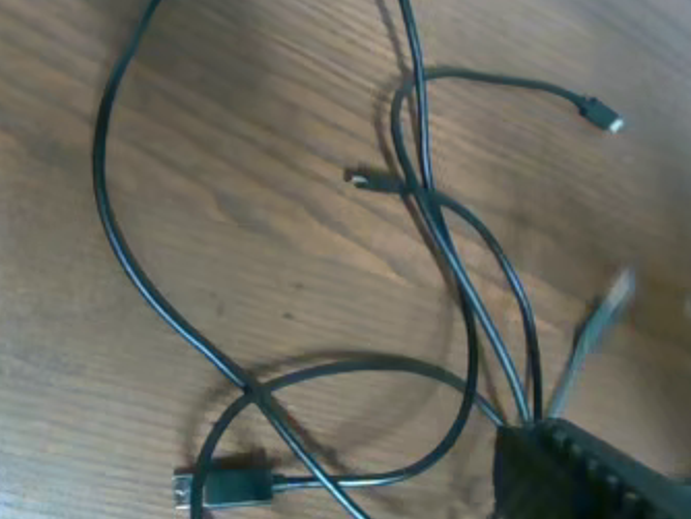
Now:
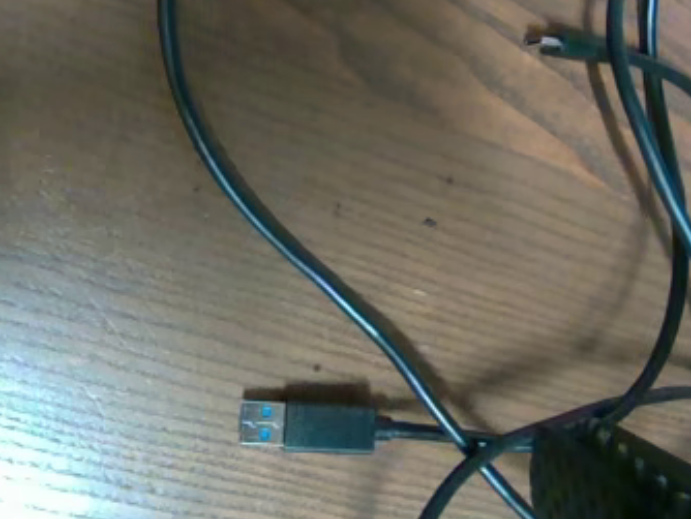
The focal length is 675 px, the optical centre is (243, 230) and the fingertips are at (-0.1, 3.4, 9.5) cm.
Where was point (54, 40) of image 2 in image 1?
[25, 204]
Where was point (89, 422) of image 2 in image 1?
[50, 471]
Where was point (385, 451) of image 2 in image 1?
[281, 500]
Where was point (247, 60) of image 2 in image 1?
[154, 211]
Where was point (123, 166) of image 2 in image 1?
[71, 285]
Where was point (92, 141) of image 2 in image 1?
[50, 269]
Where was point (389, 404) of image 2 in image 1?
[281, 464]
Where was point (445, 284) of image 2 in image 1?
[304, 360]
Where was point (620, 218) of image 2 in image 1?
[427, 308]
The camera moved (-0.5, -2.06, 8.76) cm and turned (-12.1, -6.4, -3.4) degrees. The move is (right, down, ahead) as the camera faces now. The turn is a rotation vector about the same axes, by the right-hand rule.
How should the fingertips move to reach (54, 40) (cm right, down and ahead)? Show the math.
Match in image 1: (25, 204)
Lens distortion: small
Without the rotation = (25, 204) rotated by (12.1, 6.4, 3.4) degrees = (106, 50)
Shift in x = 106 - 54 = 52 px
Pixels from centre = 106 - 243 = -137 px
Depth = (focal length * move right - pixels from centre * move ahead) / shift = (675 * (-0.5) - (-137) * 8.76) / 52 = (-337.5 - (-1200.12)) / 52 = 862.62 / 52 = 16.6 cm
Right of the camera = (x - centre x) * depth / focal length = (54 - 243) * 16.6 / 675 = -4.6 cm
Down from the camera = (y - centre y) * depth / focal length = (40 - 230) * 16.6 / 675 = -4.7 cm
Offset = (right, down, depth) - fingertips = (-4.6, -4.7, 16.6) - (-0.1, 3.4, 9.5) = (-4.5, -8.1, 7.1) cm
Between the fingers? no
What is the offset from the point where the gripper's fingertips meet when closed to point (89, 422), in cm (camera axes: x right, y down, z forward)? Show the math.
Match in image 1: (50, 471)
Lens distortion: small
Without the rotation = (50, 471) rotated by (12.1, 6.4, 3.4) degrees = (128, 307)
Shift in y = 307 - 422 = -115 px
Pixels from centre = 307 - 230 = 77 px
Depth = (focal length * move down - pixels from centre * move ahead) / shift = (675 * (-2.06) - 77 * 8.76) / (-115) = (-1390.5 - 674.52) / (-115) = -2065.02 / (-115) = 18.0 cm
Right of the camera = (x - centre x) * depth / focal length = (89 - 243) * 18.0 / 675 = -4.1 cm
Down from the camera = (y - centre y) * depth / focal length = (422 - 230) * 18.0 / 675 = 5.1 cm
Offset = (right, down, depth) - fingertips = (-4.1, 5.1, 18.0) - (-0.1, 3.4, 9.5) = (-4.0, 1.7, 8.5) cm
Between the fingers? no
